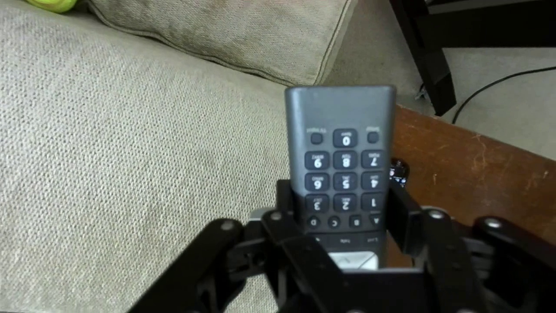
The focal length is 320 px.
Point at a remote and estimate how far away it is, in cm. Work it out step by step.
Location: (340, 116)
Opposite edges: (290, 178), (388, 177)
Size in pixels = sqrt((388 - 290)^2 + (178 - 177)^2) = 98 px
Actual size ≈ 4.6 cm
Distance from the camera = focal length * actual size / size in pixels = 320 * 4.6 / 98 = 15.0 cm
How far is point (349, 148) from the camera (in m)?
0.145
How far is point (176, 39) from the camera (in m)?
0.475
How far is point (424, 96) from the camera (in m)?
1.137
